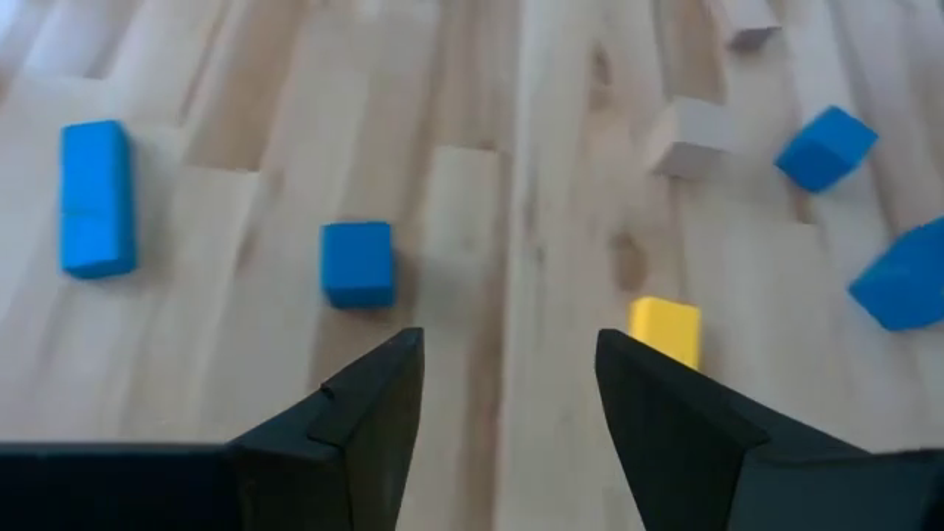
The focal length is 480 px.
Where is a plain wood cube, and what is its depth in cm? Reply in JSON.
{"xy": [689, 137], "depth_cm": 24.7}
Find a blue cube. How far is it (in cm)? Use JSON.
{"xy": [828, 149], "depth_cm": 25.7}
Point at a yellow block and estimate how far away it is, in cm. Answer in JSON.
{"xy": [664, 319], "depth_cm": 22.6}
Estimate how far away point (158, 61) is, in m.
0.26
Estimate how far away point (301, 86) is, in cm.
26.8
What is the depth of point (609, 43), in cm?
30.5
